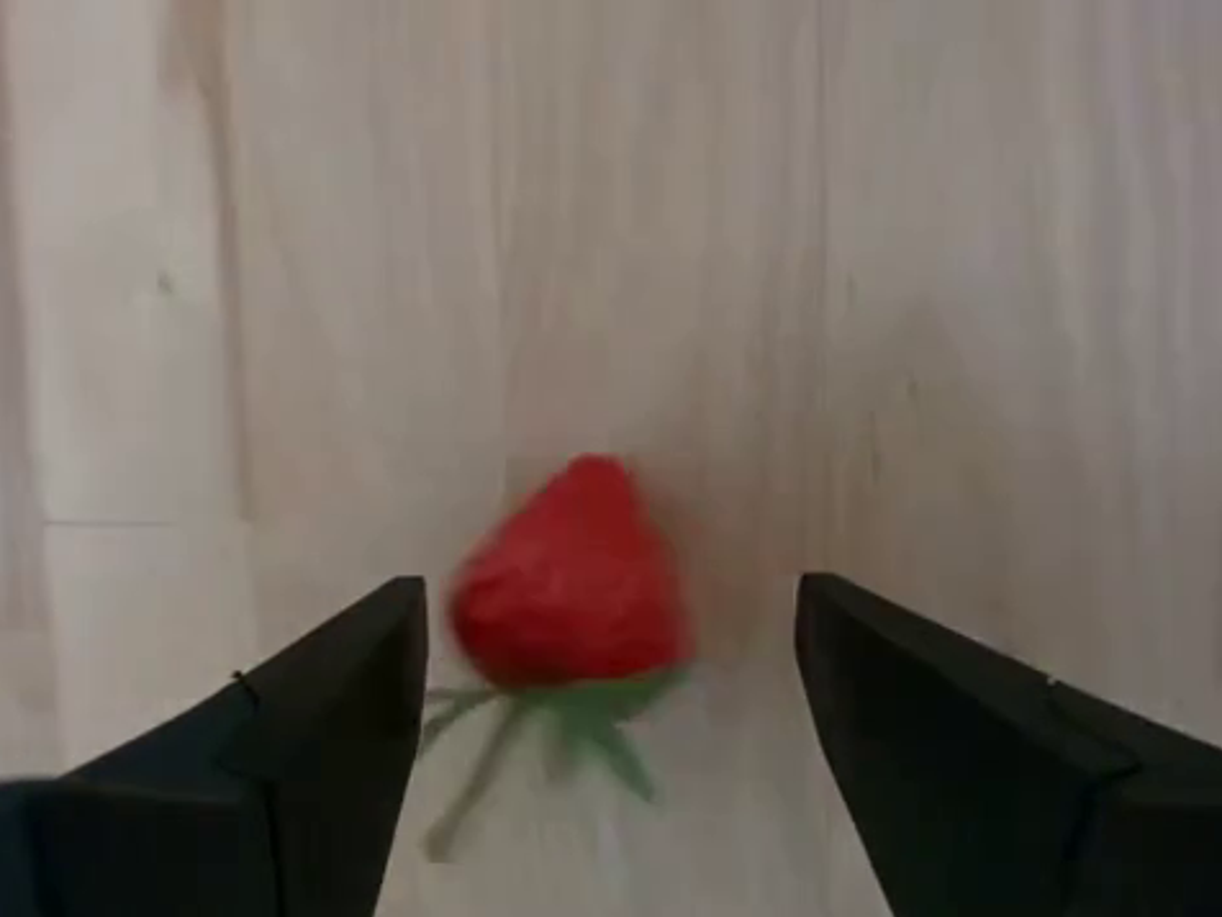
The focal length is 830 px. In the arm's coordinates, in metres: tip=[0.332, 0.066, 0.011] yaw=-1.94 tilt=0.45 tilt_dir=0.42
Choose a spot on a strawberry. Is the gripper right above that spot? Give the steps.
Strawberry: pixel (568, 579)
Going straight down, the gripper lands at: (610, 610)
Offset right in the image ≈ -0.005 m
Offset up in the image ≈ 0.005 m
Image right, in the arm's axes = (cos(yaw), sin(yaw)) = (cos(-1.94), sin(-1.94)) = (-0.361, -0.933)
Image up, in the arm's axes = (-sin(yaw), cos(yaw)) = (0.933, -0.361)
Move = offset right * image right + offset up * image up = -0.005 * (-0.361, -0.933) + 0.005 * (0.933, -0.361) = (0.006, 0.003) m
Goal = tip + move = (0.332, 0.066) + (0.006, 0.003) = (0.338, 0.069) m
Distance to move = sqrt(0.006^2 + 0.003^2) = 0.007 m
Lined up (within 0.02 m)? 0.007 < 0.02, so yes
